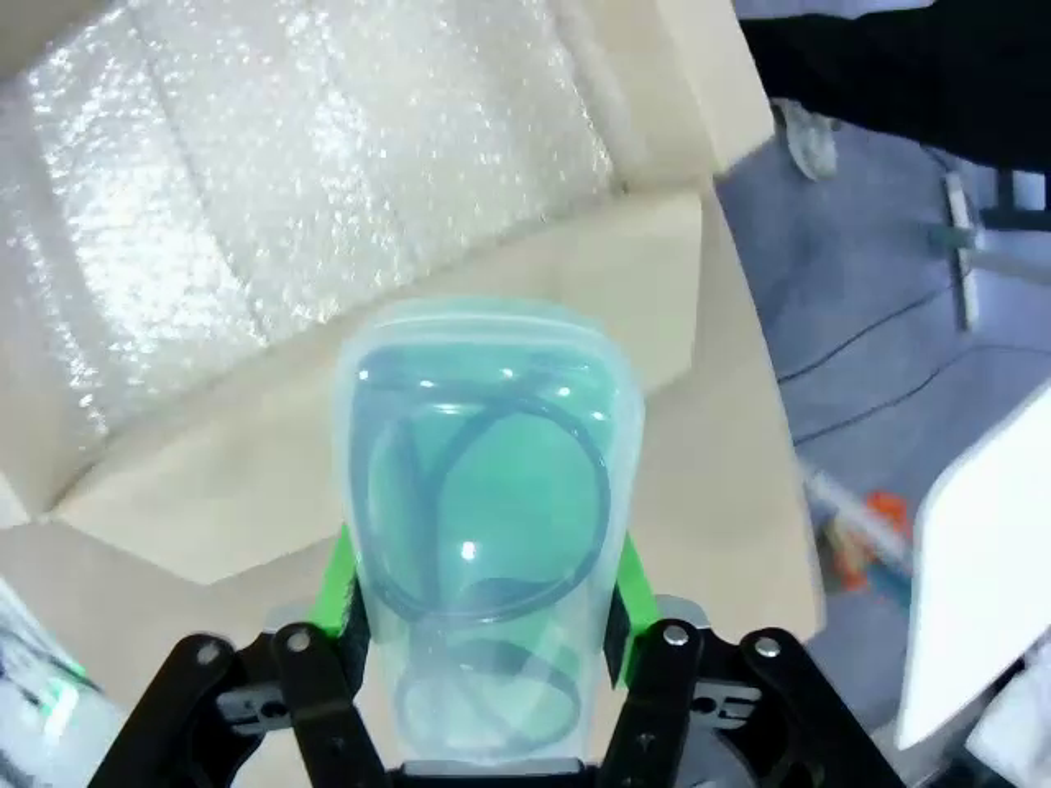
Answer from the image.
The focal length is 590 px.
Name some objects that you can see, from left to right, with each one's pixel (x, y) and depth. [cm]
1. bubble wrap: [189, 187]; 27.0 cm
2. white shoe: [810, 142]; 117.9 cm

